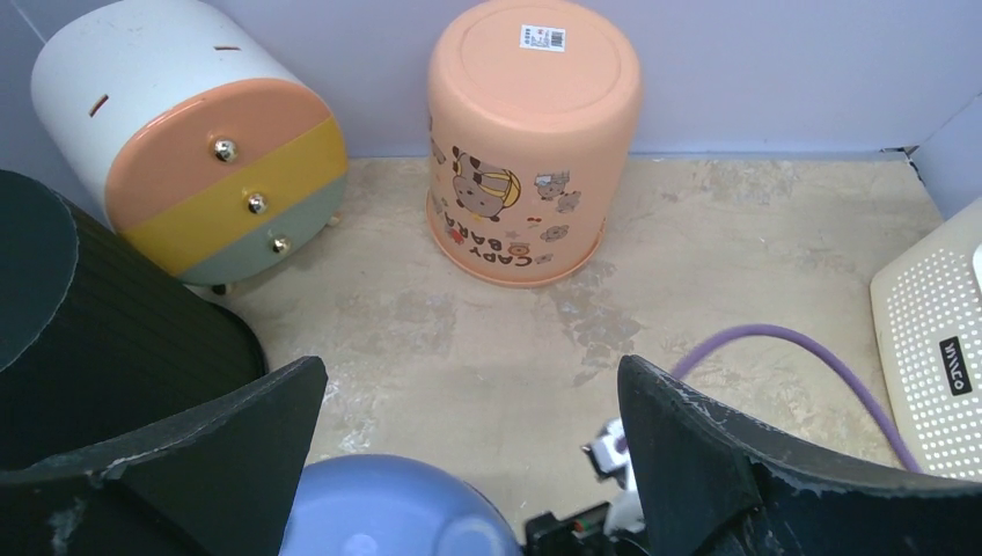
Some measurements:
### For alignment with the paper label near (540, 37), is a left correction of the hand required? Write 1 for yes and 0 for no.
0

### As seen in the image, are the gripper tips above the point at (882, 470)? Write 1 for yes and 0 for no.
1.

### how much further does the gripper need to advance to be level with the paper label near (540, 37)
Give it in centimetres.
Around 41.0 centimetres.

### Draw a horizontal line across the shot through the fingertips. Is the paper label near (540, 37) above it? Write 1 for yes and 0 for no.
1.

